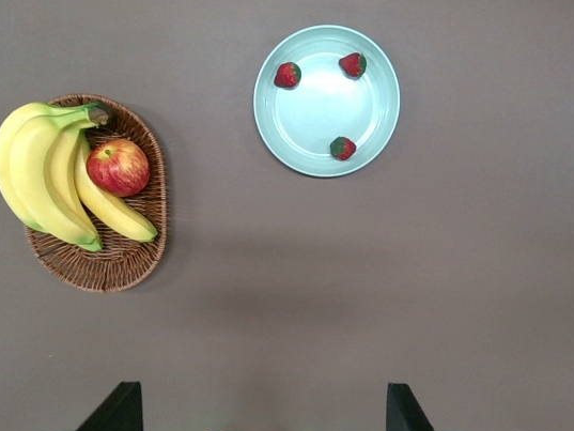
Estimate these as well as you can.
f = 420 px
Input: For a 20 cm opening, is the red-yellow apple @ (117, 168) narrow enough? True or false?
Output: True.
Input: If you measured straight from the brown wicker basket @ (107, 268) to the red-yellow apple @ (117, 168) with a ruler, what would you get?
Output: Roughly 17.2 cm.
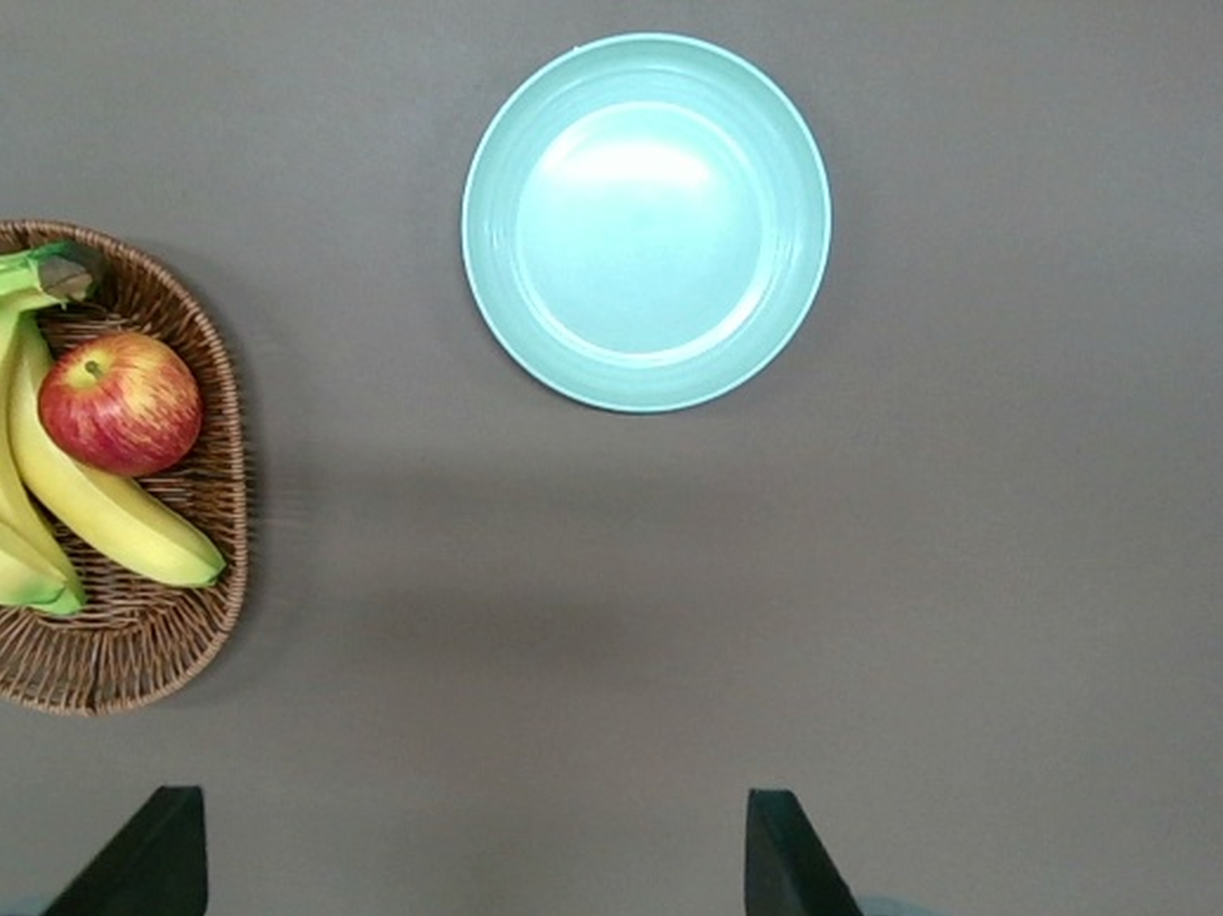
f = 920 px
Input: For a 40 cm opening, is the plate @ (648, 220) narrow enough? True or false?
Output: True.
